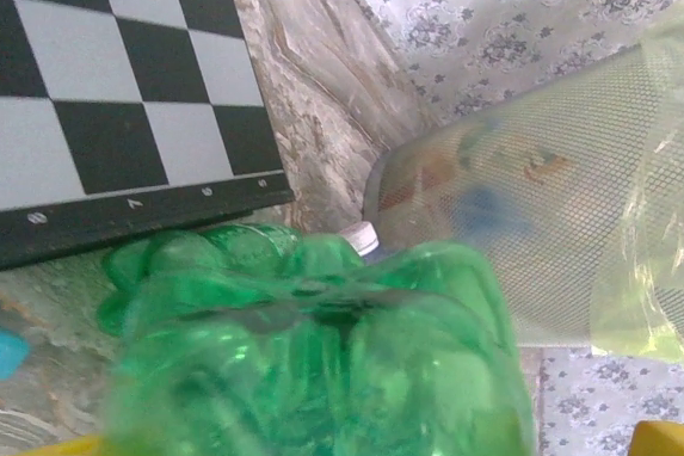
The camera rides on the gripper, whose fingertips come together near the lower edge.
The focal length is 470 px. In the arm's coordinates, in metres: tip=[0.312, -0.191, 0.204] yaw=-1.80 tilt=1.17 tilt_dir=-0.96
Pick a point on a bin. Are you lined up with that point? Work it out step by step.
Bin: at (570, 214)
Spot straight below the gripper: (10, 434)
Gap right in the picture ≈ 0.219 m
Gap up in the picture ≈ 0.138 m
Picture right, in the arm's axes = (cos(yaw), sin(yaw)) = (cos(-1.80), sin(-1.80)) = (-0.227, -0.974)
Picture up, in the arm's axes = (-sin(yaw), cos(yaw)) = (0.974, -0.227)
Move = gap right × picture right + gap up × picture up = 0.219 × (-0.227, -0.974) + 0.138 × (0.974, -0.227) = (0.085, -0.245) m
Target = tip + move = (0.312, -0.191) + (0.085, -0.245) = (0.397, -0.436) m
Length of the move = √(0.085² + (-0.245)²) = 0.259 m
Lined up (within 0.02 m)? 0.259 ≥ 0.02, so no
